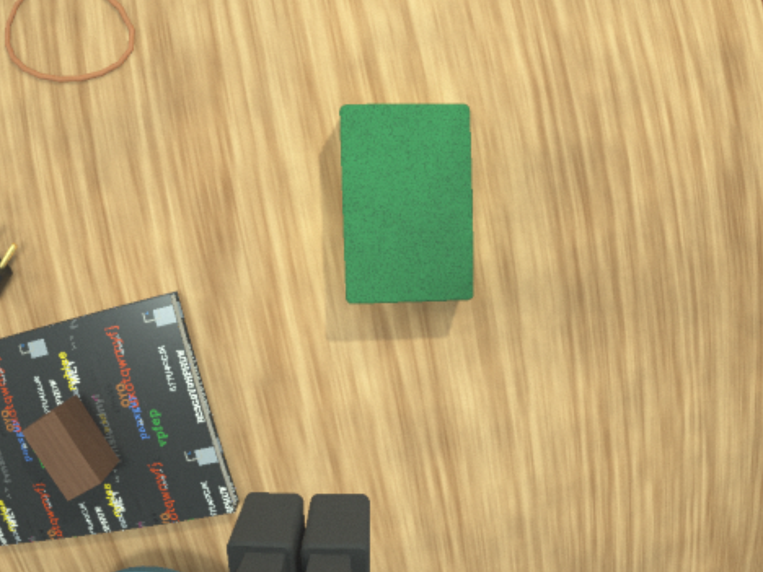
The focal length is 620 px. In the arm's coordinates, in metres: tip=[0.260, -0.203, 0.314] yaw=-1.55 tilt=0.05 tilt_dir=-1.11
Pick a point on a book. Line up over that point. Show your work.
Book: at (123, 398)
Going straight down, the gripper lands at: (334, 294)
Offset right in the image ≈ -0.131 m
Offset up in the image ≈ -0.058 m
Image right, in the arm's axes = (cos(yaw), sin(yaw)) = (cos(-1.55), sin(-1.55)) = (0.021, -1.000)
Image up, in the arm's axes = (-sin(yaw), cos(yaw)) = (1.000, 0.021)
Move = offset right * image right + offset up * image up = -0.131 * (0.021, -1.000) + (-0.058) * (1.000, 0.021) = (-0.061, 0.130) m
Target = tip + move = (0.260, -0.203) + (-0.061, 0.130) = (0.199, -0.073) m
Distance to move = sqrt((-0.061)^2 + 0.130^2) = 0.144 m
Lined up before the move (within 0.02 m)? 0.144 >= 0.02, so no
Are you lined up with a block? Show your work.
Block: at (70, 447)
Going straight down, the gripper lands at: (334, 294)
Offset right in the image ≈ -0.156 m
Offset up in the image ≈ -0.078 m
Image right, in the arm's axes = (cos(yaw), sin(yaw)) = (cos(-1.55), sin(-1.55)) = (0.021, -1.000)
Image up, in the arm's axes = (-sin(yaw), cos(yaw)) = (1.000, 0.021)
Move = offset right * image right + offset up * image up = -0.156 * (0.021, -1.000) + (-0.078) * (1.000, 0.021) = (-0.081, 0.154) m
Target = tip + move = (0.260, -0.203) + (-0.081, 0.154) = (0.179, -0.049) m
Distance to move = sqrt((-0.081)^2 + 0.154^2) = 0.174 m
Lined up (within 0.02 m)? 0.174 >= 0.02, so no
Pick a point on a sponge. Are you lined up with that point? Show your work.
Sponge: at (406, 202)
Going straight down, the gripper lands at: (334, 294)
Offset right in the image ≈ 0.040 m
Offset up in the image ≈ 0.054 m
Image right, in the arm's axes = (cos(yaw), sin(yaw)) = (cos(-1.55), sin(-1.55)) = (0.021, -1.000)
Image up, in the arm's axes = (-sin(yaw), cos(yaw)) = (1.000, 0.021)
Move = offset right * image right + offset up * image up = 0.040 * (0.021, -1.000) + 0.054 * (1.000, 0.021) = (0.055, -0.039) m
Target = tip + move = (0.260, -0.203) + (0.055, -0.039) = (0.315, -0.242) m
Distance to move = sqrt(0.055^2 + (-0.039)^2) = 0.067 m
Lined up (within 0.02 m)? 0.067 >= 0.02, so no
